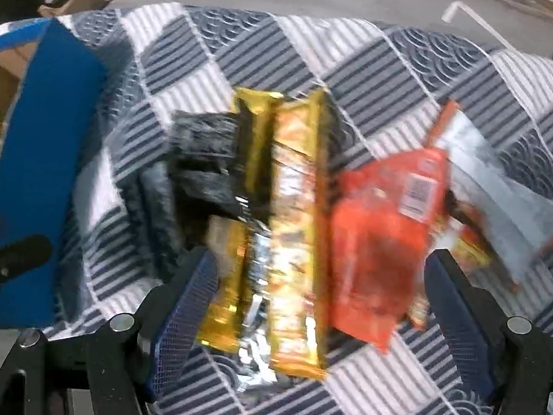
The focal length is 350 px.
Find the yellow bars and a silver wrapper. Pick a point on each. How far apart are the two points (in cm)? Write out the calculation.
Yellow bars: at (289, 229), depth ≈ 24.7 cm
Silver wrapper: at (496, 189), depth ≈ 23.1 cm
Difference across the image ≈ 15.4 cm
Depth difference = 24.7 − 23.1 = 1.6 cm
Straight-line distance = √(difference across the image² + depth difference²) = √(15.4² + 1.6²) = 15.5 cm
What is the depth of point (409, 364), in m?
0.25
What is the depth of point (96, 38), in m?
0.36
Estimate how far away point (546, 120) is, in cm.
28.6
